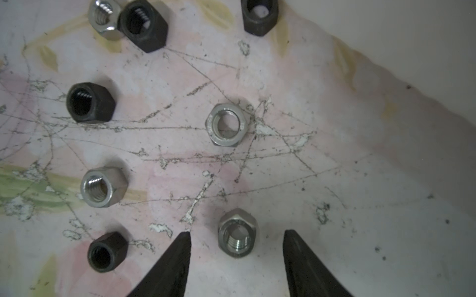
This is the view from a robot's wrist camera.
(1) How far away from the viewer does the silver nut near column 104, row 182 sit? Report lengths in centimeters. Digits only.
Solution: 11.4
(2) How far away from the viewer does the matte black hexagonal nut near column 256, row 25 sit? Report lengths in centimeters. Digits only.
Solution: 9.6
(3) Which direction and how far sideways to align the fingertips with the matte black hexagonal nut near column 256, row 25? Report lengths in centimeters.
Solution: right by 1.1
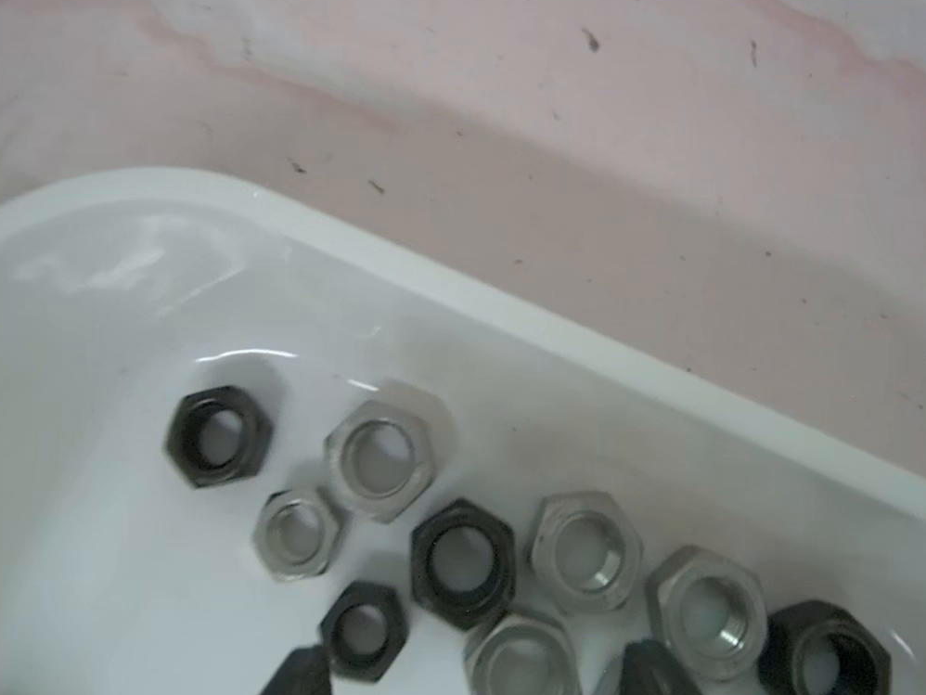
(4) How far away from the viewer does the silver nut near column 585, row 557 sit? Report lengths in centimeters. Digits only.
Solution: 15.1
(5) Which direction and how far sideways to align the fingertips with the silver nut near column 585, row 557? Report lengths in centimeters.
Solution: right by 2.7
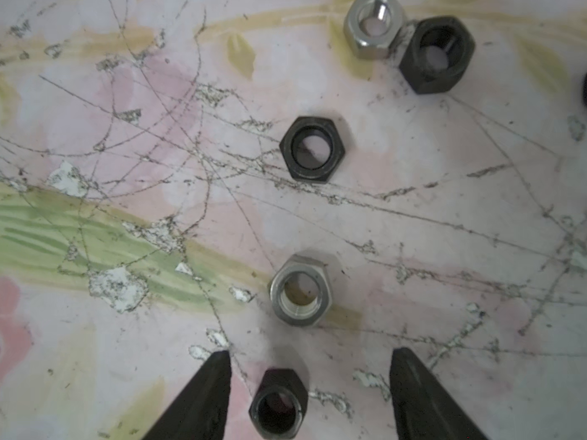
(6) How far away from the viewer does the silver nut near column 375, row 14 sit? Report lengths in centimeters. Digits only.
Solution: 11.9
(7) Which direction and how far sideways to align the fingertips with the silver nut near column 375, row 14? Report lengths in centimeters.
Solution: right by 2.7
